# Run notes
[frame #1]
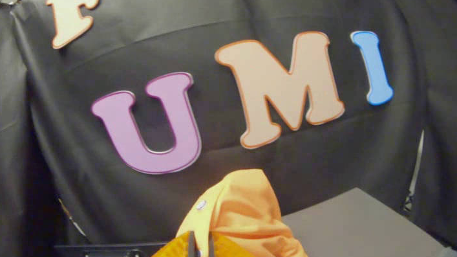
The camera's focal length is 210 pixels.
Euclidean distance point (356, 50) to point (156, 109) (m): 0.654
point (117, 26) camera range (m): 0.462
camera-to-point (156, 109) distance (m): 0.521
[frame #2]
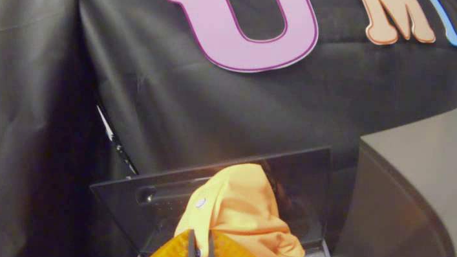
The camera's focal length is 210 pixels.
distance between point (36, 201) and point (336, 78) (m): 0.631
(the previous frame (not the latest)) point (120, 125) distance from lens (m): 0.530
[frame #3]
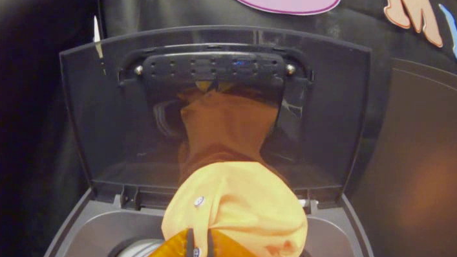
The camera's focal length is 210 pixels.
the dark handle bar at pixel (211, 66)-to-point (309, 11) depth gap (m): 0.183
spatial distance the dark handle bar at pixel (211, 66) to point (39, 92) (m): 0.267
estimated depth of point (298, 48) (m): 0.177
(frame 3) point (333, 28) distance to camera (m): 0.368
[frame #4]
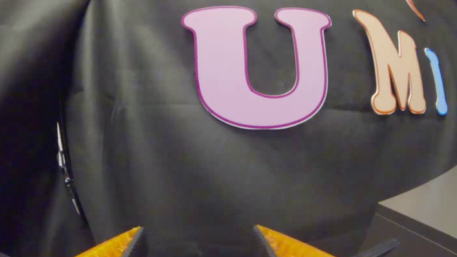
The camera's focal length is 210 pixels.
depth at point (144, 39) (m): 0.371
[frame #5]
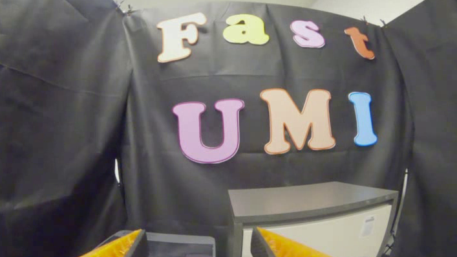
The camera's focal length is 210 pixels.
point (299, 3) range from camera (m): 1.840
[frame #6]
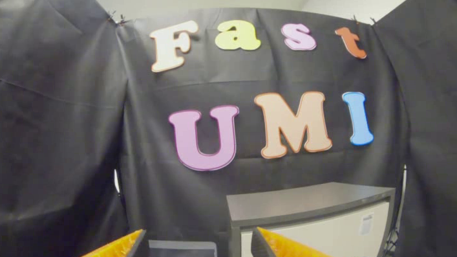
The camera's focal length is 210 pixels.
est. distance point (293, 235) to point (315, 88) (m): 0.786
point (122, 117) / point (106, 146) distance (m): 0.175
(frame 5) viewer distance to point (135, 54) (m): 0.891
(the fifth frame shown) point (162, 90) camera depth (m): 0.891
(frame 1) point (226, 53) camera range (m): 0.494
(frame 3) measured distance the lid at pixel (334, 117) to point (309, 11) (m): 0.313
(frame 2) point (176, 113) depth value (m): 0.487
